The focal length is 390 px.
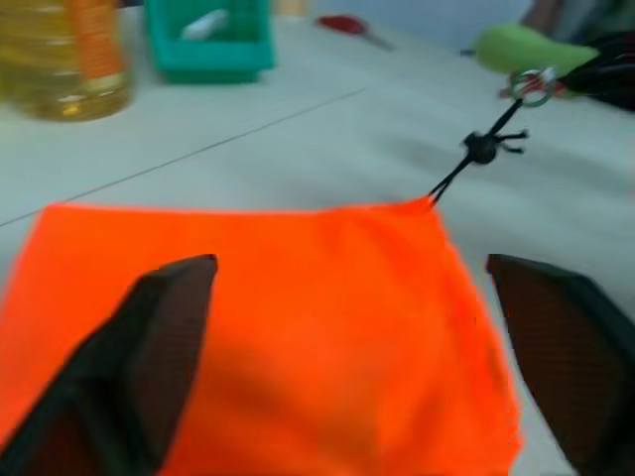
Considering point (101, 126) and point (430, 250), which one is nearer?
point (430, 250)

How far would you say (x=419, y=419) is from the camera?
160 millimetres

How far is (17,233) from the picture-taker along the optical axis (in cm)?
21.3

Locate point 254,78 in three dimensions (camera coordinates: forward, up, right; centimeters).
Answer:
(41.7, 17.1, -6.8)

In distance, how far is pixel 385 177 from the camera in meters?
0.307

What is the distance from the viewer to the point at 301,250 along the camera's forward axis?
220mm

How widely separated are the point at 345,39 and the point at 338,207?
1.499 feet

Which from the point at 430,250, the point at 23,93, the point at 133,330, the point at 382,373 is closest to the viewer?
the point at 133,330

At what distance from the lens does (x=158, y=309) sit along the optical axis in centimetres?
6.7

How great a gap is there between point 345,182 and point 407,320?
0.132 m

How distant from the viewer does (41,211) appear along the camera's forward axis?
22.8cm

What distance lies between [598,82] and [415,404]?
190 millimetres

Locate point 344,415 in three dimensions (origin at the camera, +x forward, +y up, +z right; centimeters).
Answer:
(15.5, -7.0, 1.1)

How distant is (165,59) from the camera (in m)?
0.356

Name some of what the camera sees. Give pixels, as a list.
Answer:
- orange fabric (297, 326)

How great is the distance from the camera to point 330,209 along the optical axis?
267 mm

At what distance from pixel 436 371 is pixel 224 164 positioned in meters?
0.207

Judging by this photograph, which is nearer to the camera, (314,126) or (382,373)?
(382,373)
